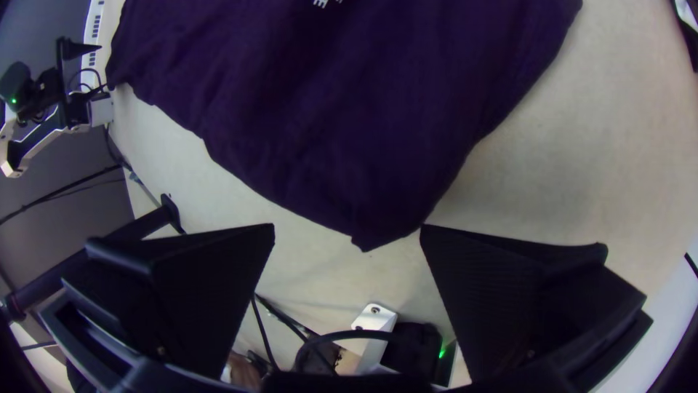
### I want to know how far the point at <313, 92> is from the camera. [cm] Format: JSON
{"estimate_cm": 14.1}

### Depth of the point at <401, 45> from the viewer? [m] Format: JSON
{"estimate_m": 0.122}

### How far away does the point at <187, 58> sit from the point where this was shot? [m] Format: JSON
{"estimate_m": 0.184}

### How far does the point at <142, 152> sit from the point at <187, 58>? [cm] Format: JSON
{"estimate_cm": 22.7}

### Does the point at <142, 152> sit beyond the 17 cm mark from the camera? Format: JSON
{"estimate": true}

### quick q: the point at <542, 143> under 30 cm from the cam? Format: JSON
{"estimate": true}

